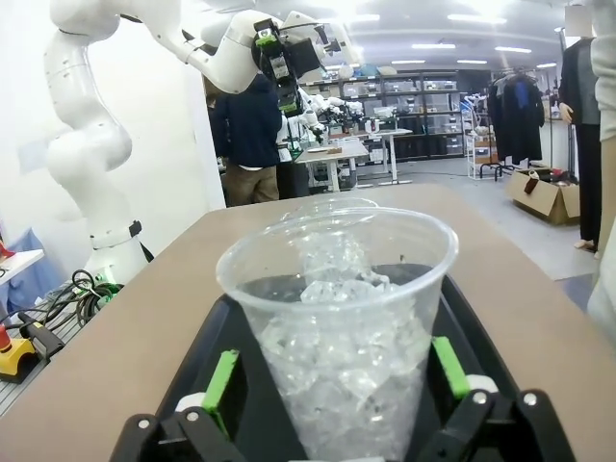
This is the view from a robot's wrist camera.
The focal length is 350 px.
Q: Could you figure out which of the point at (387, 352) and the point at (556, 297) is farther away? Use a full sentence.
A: Of the point at (387, 352) and the point at (556, 297), the one farther from the camera is the point at (556, 297).
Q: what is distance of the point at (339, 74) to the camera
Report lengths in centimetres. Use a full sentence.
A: The distance from the camera to the point at (339, 74) is 522 cm.
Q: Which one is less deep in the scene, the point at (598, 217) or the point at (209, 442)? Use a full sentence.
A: Of the point at (598, 217) and the point at (209, 442), the shallower in depth is the point at (209, 442).
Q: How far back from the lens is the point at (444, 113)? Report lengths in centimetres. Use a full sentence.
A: The scene depth at the point at (444, 113) is 528 cm.
